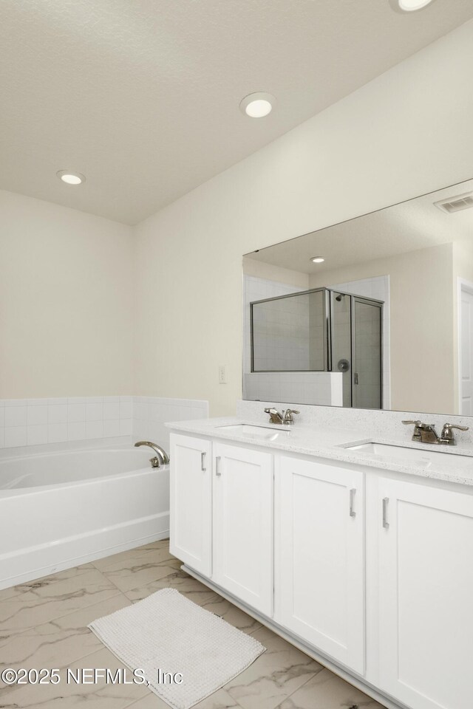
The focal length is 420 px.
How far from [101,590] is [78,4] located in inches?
103

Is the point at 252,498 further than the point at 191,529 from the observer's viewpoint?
No

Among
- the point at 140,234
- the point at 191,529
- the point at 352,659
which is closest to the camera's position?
the point at 352,659

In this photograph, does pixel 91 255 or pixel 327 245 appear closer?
pixel 327 245

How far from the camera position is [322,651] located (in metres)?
1.50

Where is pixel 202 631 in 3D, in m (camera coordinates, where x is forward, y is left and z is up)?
(1.77, 0.14, -1.18)

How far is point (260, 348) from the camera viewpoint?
2547 mm

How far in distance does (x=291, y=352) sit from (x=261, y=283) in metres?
0.49

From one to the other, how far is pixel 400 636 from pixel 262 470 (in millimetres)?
717

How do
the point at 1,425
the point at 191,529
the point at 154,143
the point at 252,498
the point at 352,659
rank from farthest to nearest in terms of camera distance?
the point at 1,425 > the point at 154,143 > the point at 191,529 > the point at 252,498 > the point at 352,659

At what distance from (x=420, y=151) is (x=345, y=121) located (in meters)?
0.49

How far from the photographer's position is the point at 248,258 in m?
2.64

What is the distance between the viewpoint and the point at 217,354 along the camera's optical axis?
2.90m

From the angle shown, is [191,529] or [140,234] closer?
[191,529]

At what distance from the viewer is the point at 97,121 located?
7.63 feet

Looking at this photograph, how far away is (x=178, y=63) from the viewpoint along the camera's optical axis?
6.26 feet

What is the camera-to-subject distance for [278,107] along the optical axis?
7.23 feet

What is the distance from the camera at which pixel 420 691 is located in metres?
1.20

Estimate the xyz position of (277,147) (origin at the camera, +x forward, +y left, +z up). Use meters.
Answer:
(2.48, -0.24, 1.23)

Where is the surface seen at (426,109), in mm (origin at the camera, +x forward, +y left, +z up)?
(1782, -813, 1046)

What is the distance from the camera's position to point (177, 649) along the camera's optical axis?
5.44 ft

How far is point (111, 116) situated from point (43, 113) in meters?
0.36

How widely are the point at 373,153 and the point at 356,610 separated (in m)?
1.91
